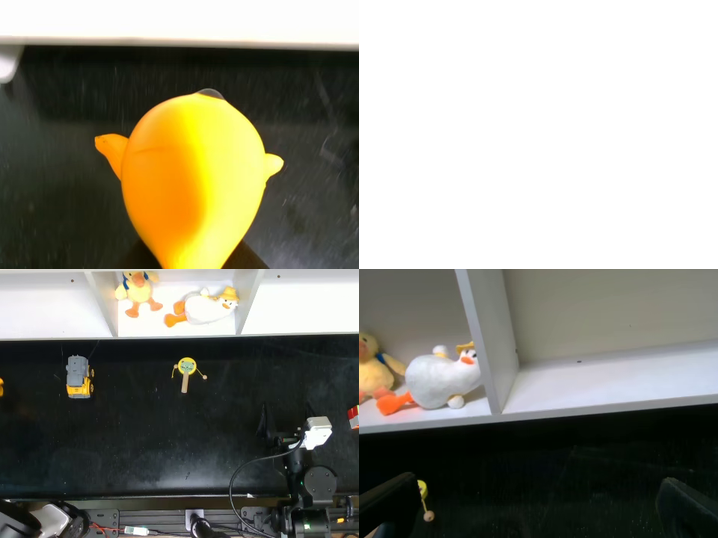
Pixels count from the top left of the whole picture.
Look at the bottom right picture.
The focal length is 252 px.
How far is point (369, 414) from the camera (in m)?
0.376
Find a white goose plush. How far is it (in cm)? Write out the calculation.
Location: (440, 377)
Edge pixels: (424, 354), (431, 408)
Size in the image = √((431 - 424)² + (408 - 354)²) = 54 px
Real size ≈ 7.4 cm
Distance = focal length × real size / size in the image = 252 × 7.4 / 54 = 34.5 cm
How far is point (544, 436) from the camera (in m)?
0.414
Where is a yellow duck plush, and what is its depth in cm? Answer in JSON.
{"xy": [363, 369], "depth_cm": 41.4}
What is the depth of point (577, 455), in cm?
36.1
